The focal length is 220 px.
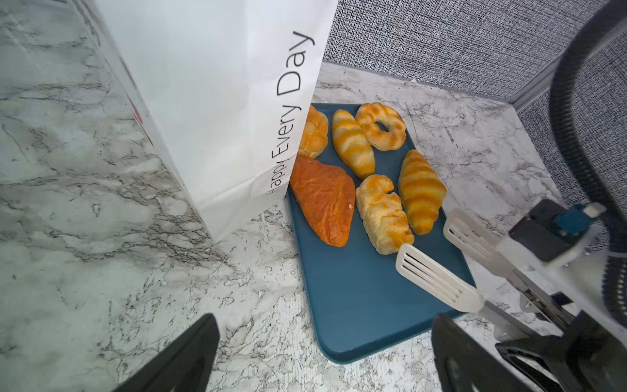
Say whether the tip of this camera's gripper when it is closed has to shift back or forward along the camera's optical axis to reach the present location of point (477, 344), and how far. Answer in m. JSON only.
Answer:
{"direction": "back", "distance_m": 0.022}

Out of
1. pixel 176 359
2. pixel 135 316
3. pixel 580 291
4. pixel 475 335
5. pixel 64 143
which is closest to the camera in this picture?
pixel 176 359

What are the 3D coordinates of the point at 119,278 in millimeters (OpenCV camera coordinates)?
(-226, 80, 240)

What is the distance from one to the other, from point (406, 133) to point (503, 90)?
0.454m

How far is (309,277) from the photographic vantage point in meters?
0.291

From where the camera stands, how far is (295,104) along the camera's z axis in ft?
0.558

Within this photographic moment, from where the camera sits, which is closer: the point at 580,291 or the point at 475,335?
the point at 580,291

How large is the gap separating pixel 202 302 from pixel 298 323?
11.5 centimetres

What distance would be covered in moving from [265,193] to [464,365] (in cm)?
23.6

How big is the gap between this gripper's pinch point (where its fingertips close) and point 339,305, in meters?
0.210

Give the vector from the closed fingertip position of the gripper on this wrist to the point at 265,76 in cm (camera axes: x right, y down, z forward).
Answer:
(-3.3, -11.9, 3.5)

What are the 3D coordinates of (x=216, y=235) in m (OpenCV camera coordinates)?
(-0.128, 0.039, 0.260)

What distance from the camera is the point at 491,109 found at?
0.601 meters

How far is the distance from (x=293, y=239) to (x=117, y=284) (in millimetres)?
200

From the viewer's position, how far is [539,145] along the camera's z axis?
0.632 metres

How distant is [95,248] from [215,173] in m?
0.202

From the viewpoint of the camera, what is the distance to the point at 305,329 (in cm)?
27.0

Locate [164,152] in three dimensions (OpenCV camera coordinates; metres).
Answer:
(-0.095, -0.027, 0.131)

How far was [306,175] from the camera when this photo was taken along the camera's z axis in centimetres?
30.7

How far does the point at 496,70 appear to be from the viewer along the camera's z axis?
59.0cm

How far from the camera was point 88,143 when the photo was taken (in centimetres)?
28.6

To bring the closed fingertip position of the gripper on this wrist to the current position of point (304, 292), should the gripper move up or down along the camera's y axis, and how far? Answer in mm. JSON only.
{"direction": "down", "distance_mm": 61}

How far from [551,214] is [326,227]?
0.696ft

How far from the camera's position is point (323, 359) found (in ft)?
0.862

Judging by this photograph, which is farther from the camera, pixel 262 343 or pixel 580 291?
pixel 262 343

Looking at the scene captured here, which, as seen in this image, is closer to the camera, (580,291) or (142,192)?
(580,291)

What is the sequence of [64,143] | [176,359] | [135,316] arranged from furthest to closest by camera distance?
[64,143]
[135,316]
[176,359]
